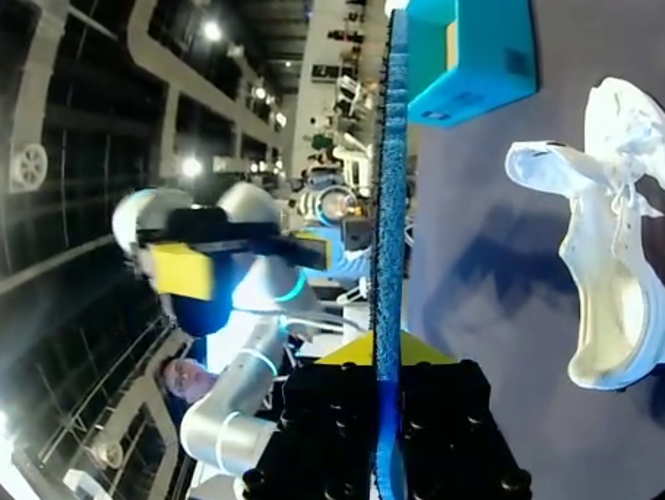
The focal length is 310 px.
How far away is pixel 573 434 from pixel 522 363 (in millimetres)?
155

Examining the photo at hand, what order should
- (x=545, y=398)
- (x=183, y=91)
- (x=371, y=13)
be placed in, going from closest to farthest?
(x=545, y=398) < (x=371, y=13) < (x=183, y=91)

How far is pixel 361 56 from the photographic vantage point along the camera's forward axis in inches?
224.69

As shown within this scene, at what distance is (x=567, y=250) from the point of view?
19.1 cm

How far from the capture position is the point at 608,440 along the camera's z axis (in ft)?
0.622

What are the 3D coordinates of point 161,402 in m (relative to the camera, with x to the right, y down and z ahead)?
(-3.541, 3.071, 4.932)

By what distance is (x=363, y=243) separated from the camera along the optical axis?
9.396ft

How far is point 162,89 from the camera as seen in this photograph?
4821mm

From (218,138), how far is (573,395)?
25.382 ft

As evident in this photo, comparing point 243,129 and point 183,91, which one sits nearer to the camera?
point 183,91

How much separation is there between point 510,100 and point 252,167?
7.357 metres

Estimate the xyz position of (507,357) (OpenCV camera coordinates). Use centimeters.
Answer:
(28.2, 18.9, 43.2)

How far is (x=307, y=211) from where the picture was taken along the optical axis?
363.9cm

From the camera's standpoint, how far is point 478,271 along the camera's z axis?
1.797 feet

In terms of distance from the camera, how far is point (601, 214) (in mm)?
179

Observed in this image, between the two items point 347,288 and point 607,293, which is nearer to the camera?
point 607,293

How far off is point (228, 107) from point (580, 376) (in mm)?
8109
